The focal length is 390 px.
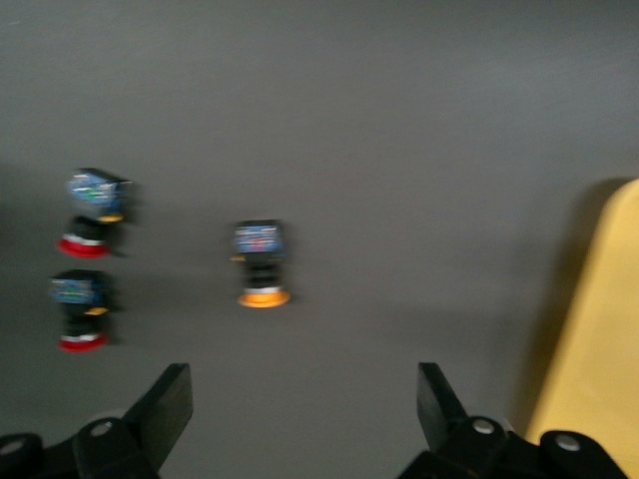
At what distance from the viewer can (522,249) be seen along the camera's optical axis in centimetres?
36.4

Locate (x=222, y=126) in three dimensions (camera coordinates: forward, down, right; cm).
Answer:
(34.4, -10.3, -9.0)

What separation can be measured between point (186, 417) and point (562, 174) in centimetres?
35.6

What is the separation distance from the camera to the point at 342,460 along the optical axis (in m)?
0.437

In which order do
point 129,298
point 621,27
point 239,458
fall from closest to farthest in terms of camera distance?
point 621,27
point 129,298
point 239,458

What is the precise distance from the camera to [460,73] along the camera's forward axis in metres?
0.326

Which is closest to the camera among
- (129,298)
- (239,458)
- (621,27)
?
(621,27)

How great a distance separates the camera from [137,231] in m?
0.374

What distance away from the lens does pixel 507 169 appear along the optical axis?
0.345 meters

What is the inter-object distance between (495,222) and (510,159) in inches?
2.28

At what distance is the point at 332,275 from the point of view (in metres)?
0.380

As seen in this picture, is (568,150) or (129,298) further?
(129,298)

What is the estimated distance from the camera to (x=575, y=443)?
0.305 feet

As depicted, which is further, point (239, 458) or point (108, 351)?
point (239, 458)

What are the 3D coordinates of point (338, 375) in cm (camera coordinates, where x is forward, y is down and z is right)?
(40.9, 14.3, 1.7)

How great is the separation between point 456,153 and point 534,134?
0.069m

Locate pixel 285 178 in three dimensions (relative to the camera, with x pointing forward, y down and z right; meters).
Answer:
(0.355, -0.058, -0.034)

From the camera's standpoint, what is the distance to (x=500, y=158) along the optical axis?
343mm

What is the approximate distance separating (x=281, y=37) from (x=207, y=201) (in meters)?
0.158

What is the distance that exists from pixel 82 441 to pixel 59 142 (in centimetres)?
34.0

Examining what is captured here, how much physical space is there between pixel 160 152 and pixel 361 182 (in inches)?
7.35

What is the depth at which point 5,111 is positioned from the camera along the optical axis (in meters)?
0.347

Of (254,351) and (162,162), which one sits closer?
(162,162)
